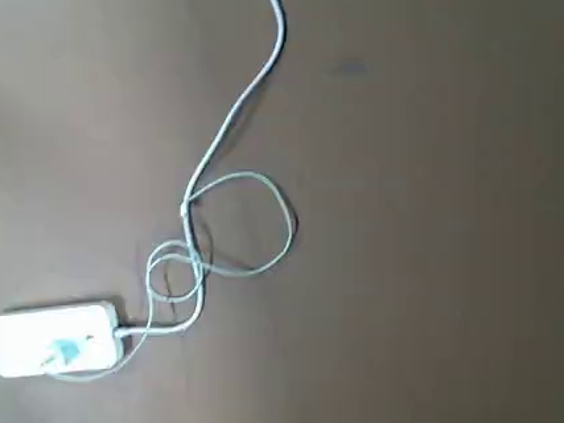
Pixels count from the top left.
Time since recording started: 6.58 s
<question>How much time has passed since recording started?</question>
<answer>6.58 seconds have passed since recording started.</answer>
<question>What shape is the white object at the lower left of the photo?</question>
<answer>It is roughly rectangular with rounded corners.</answer>
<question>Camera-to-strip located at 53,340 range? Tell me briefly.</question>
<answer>Maybe 67.7 cm.</answer>
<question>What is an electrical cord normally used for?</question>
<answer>It is normally used to carry electricity to a device.</answer>
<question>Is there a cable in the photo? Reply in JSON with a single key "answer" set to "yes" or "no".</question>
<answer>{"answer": "yes"}</answer>
